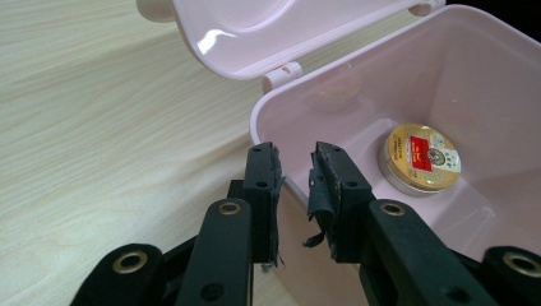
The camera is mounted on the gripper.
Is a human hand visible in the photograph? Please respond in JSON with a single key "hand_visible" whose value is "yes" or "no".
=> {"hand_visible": "no"}
Quick one: depth of the tin near (x=421, y=157) in cm? Return JSON.
=> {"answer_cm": 25.2}
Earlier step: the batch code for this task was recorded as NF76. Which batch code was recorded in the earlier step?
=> The recorded batch code was NF76.
Is it the spot at pixel (x=504, y=110) or the spot at pixel (x=129, y=46) that's farther from the camera? Return JSON.
=> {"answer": "spot at pixel (x=129, y=46)"}
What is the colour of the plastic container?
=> Light pink
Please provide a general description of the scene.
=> A plastic container with its lid open stands on a light wood-grain surface, and a round tin with a printed label lies inside it. Two black gripper fingers with worn tips extend into the view from the bottom edge.
